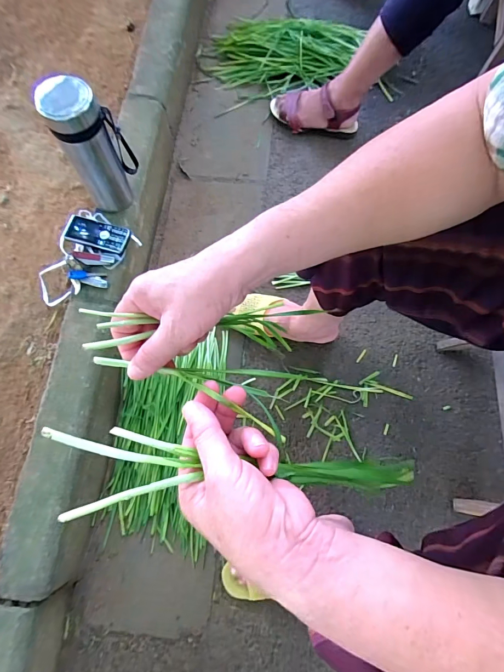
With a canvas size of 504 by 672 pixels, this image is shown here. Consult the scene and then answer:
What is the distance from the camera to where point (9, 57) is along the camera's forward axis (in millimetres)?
989

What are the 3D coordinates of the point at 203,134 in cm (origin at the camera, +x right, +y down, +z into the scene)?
(-13.3, -55.4, 95.8)

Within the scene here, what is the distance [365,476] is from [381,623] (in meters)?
0.126

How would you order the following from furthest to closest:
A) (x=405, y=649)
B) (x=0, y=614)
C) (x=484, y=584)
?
(x=0, y=614), (x=484, y=584), (x=405, y=649)

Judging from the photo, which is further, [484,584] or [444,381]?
[444,381]

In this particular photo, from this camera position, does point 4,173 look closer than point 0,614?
No

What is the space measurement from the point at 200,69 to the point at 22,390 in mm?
1010

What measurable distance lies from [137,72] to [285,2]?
63.0cm

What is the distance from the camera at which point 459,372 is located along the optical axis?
74.8cm

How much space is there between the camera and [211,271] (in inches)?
10.03

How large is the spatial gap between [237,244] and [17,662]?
0.710m

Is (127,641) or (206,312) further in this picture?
(127,641)

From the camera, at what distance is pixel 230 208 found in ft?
2.905

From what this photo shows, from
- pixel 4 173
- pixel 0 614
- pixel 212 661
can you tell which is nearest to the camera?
pixel 0 614

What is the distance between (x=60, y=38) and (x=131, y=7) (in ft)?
0.733

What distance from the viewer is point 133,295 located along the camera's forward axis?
273 mm

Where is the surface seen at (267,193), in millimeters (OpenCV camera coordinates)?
(39, -364, 893)

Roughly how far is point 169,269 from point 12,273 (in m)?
0.695

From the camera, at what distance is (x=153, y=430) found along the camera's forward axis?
2.296 ft

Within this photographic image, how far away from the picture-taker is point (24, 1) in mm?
1071

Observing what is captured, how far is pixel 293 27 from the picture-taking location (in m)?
0.971

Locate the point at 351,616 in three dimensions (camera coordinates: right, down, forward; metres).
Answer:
(0.056, 0.156, 0.194)

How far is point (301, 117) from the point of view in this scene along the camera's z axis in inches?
35.47
